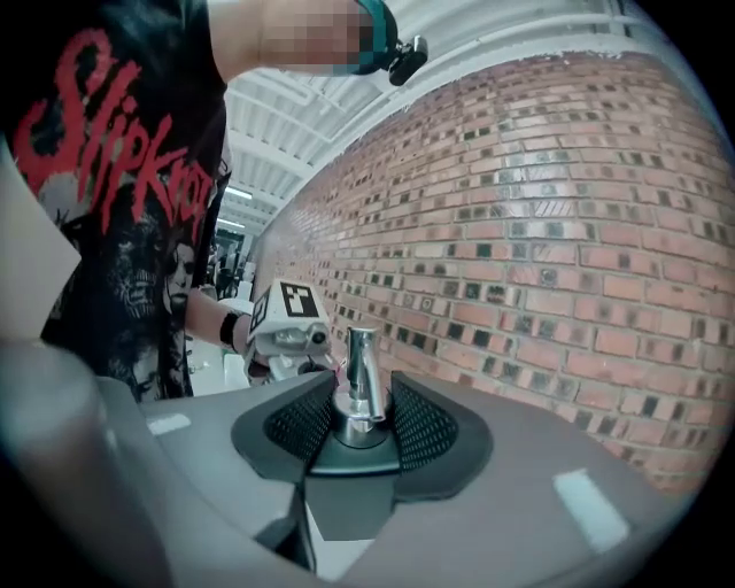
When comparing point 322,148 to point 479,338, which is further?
point 322,148

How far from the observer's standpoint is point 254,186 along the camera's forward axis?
140.59 inches

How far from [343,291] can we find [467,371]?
74.7 cm

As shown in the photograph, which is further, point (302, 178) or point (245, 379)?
point (302, 178)

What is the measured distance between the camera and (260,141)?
2.08 m

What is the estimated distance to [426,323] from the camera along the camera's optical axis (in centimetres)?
55.2

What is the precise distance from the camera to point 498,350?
0.37 m

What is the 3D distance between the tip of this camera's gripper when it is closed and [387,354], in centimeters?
58.2

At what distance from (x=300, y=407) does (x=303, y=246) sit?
199.2 centimetres

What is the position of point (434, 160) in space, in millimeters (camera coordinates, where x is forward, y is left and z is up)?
(680, -325, 598)

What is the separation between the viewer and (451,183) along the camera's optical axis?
0.59 meters

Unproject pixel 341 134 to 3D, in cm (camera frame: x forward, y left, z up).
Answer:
(174.5, 29.5, 189.4)

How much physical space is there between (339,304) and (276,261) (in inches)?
86.63

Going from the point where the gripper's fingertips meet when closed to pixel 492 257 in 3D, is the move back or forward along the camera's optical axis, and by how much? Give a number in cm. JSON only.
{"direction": "forward", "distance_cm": 32.6}

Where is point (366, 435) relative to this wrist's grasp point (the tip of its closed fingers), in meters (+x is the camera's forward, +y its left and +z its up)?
(-0.023, -0.008, -0.033)

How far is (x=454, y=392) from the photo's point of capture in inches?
2.83

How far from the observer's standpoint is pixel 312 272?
146.1 centimetres

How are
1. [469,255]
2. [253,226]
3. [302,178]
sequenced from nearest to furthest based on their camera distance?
[469,255] < [302,178] < [253,226]

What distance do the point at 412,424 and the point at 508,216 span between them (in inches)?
23.19

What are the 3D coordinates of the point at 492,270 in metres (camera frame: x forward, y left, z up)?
(0.427, -0.356, 0.048)

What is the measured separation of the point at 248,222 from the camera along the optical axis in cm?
426.9

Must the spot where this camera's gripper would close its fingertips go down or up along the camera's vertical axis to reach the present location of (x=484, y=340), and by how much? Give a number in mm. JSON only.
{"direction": "down", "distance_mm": 88}

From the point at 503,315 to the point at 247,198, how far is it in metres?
5.24

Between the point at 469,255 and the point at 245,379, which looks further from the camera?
the point at 245,379

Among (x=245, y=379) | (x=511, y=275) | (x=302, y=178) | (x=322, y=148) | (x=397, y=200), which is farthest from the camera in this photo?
(x=302, y=178)

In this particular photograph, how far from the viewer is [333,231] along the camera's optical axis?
134.5 centimetres

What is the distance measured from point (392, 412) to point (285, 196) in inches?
191.41
